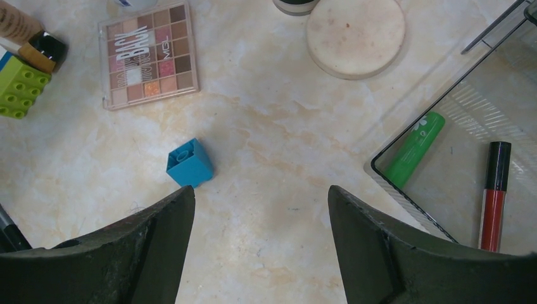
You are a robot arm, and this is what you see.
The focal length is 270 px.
Counting pixel columns from the left edge, does the blue cube at (190,164) sit in a lower-numbered column than the beige disc? Answer in JSON. Answer: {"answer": "yes"}
Hooking the red lip gloss and towing it leftward across the picture would take it which way, away from the centre or toward the centre? Answer in JSON. Answer: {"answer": "toward the centre"}
Is the blue cube at (190,164)'s center x pixel coordinate less than the beige disc's? Answer in JSON. Answer: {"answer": "yes"}
When a scanner sweeps this picture from top to bottom, does it reach the blue cube at (190,164) later than the beige disc? Answer in JSON. Answer: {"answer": "yes"}
